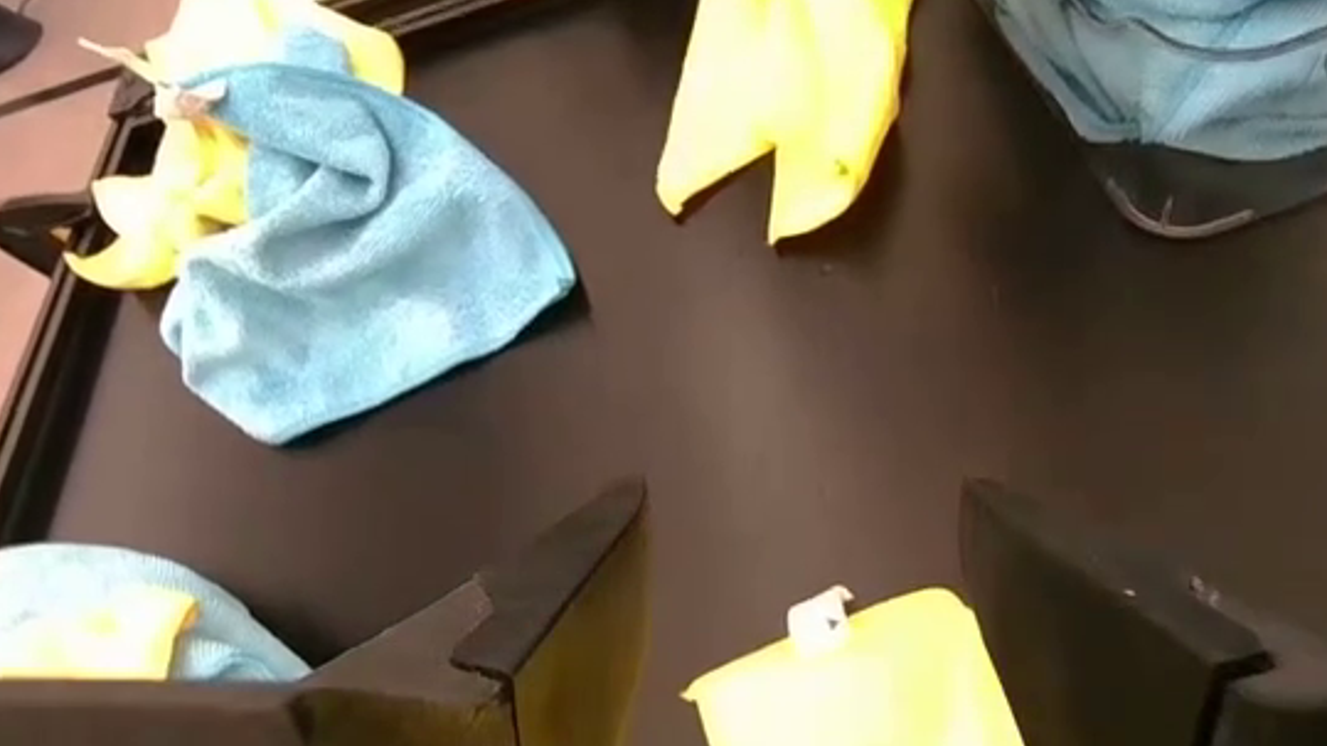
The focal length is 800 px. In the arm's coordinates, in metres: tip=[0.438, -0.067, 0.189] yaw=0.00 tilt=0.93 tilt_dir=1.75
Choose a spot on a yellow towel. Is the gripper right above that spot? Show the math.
Yellow towel: pixel (875, 722)
Spot straight below the gripper: (901, 737)
Error right in the picture ≈ -0.008 m
Error up in the picture ≈ 0.005 m
Picture right, in the arm's axes = (cos(yaw), sin(yaw)) = (cos(0.00), sin(0.00)) = (1.000, 0.000)
Picture up, in the arm's axes = (-sin(yaw), cos(yaw)) = (0.000, 1.000)
Move = error right × picture right + error up × picture up = -0.008 × (1.000, 0.000) + 0.005 × (0.000, 1.000) = (-0.008, 0.005) m
Target = tip + move = (0.438, -0.067) + (-0.008, 0.005) = (0.430, -0.062) m
Length of the move = √((-0.008)² + 0.005²) = 0.009 m
Lined up (within 0.02 m)? 0.009 < 0.02, so yes
